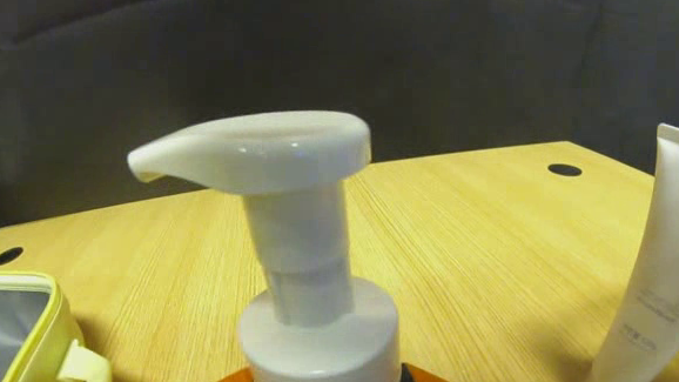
Q: So how far away from us is the wooden table at (477,259) in this picture? Give it in cm. A rough figure will do. Don't use digits.
A: Thirty-three centimetres.
Q: Point (307,348) is how far from the camera? Give it in cm. A rough figure will do. Don't use digits.
A: Nine centimetres.
Q: I want to know how far point (550,153) is from the wooden table at (477,259). Give it in cm. A rough figure will do. Don't use digits.
A: Forty-one centimetres.
Q: Tell me the distance between the camera and point (189,373). Give it in cm. A rough figure will do. Don't use digits.
A: Twenty-two centimetres.
Q: Depth estimate for point (599,159), please. Give it in cm. A rough figure will do. Don't use digits.
A: Fifty-seven centimetres.
Q: If I'm looking through this camera, how far away is point (398,2)? Give it in cm. A rough figure will do. Don't use digits.
A: Forty-eight centimetres.
Q: How long would a straight line from point (398,2) to point (599,159) be? Give it in cm. A rough figure will do. Don't use digits.
A: Forty-six centimetres.
Q: Between point (525,254) and point (364,176), what's the distance? Give it in cm. A rough figure will do. Don't use digits.
A: Twenty-nine centimetres.
